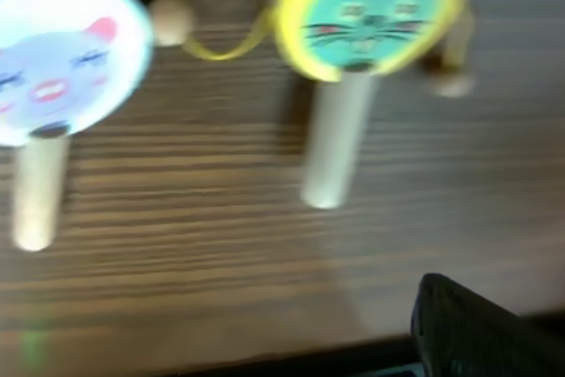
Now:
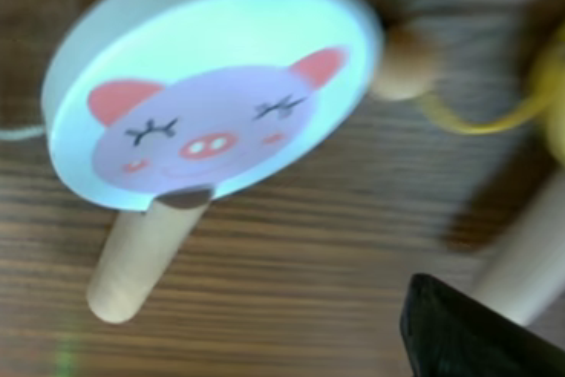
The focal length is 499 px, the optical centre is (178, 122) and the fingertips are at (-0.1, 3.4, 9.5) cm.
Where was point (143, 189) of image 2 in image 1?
[16, 127]
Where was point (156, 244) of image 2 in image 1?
[41, 170]
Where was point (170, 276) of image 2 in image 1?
[80, 215]
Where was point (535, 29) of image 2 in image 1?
out of view
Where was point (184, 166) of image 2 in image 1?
[41, 106]
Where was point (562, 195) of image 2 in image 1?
[321, 102]
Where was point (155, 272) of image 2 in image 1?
[48, 194]
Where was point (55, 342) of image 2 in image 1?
[4, 294]
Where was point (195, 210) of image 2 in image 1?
[59, 139]
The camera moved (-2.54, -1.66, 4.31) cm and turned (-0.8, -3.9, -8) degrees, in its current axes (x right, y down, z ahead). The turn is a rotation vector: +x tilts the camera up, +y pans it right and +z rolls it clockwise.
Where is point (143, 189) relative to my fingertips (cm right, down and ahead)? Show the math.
Match in image 1: (16, 127)
Lens distortion: small
With the camera's turn undone = (16, 127) rotated by (0.8, 3.9, 8) degrees = (54, 100)
Disparity in x = 54 - 143 = -89 px
Pixels from centre = 54 - 178 = -124 px
Depth = (focal length × move right - pixels from centre × move ahead) / disparity = (499 × (-2.54) - (-124) × 4.31) / (-89) = (-1267.46 - (-534.44)) / (-89) = -733.02 / (-89) = 8.2 cm
Right of the camera = (x - centre x) × depth / focal length = (143 - 178) × 8.2 / 499 = -0.6 cm
Down from the camera = (y - centre y) × depth / focal length = (189 - 122) × 8.2 / 499 = 1.1 cm
Offset = (right, down, depth) - fingertips = (-0.6, 1.1, 8.2) - (-0.1, 3.4, 9.5) = (-0.5, -2.3, -1.3) cm
Would closing now pinch that exact spot? no
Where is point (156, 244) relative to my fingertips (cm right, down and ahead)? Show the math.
Match in image 1: (41, 170)
Lens distortion: small
With the camera's turn undone = (41, 170) rotated by (0.8, 3.9, 8) degrees = (72, 145)
Disparity in y = 145 - 244 = -99 px
Pixels from centre = 145 - 122 = 23 px
Depth = (focal length × move down - pixels from centre × move ahead) / disparity = (499 × (-1.66) - 23 × 4.31) / (-99) = (-828.34 - 99.13) / (-99) = -927.47 / (-99) = 9.4 cm
Right of the camera = (x - centre x) × depth / focal length = (156 - 178) × 9.4 / 499 = -0.4 cm
Down from the camera = (y - centre y) × depth / focal length = (244 - 122) × 9.4 / 499 = 2.3 cm
Offset = (right, down, depth) - fingertips = (-0.4, 2.3, 9.4) - (-0.1, 3.4, 9.5) = (-0.3, -1.1, -0.1) cm
Would closing now pinch that exact spot? maybe
